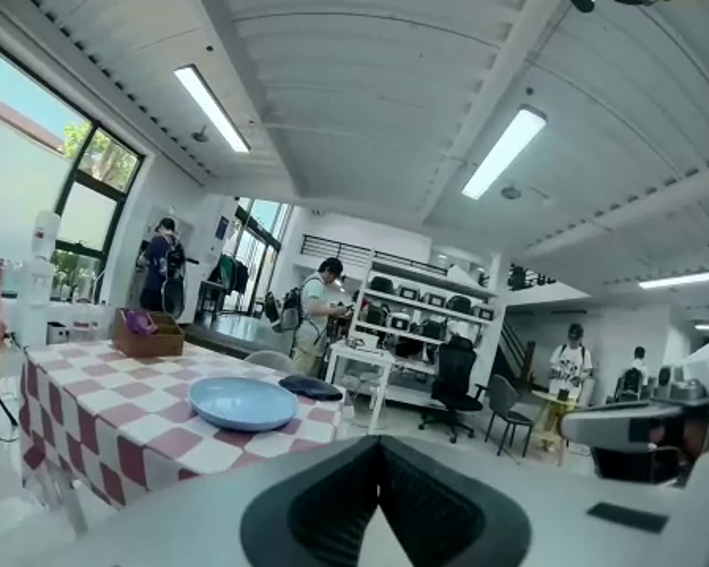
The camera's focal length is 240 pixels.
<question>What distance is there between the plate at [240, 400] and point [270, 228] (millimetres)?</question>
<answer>5827 millimetres.</answer>
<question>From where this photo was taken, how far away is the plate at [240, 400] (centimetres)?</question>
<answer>51.6 centimetres.</answer>
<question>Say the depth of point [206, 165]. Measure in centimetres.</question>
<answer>365.2 centimetres.</answer>
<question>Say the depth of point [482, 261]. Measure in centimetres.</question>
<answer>506.1 centimetres.</answer>
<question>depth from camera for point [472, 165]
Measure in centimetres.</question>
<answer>232.5 centimetres.</answer>
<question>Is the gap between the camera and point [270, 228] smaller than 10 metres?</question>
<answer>Yes.</answer>
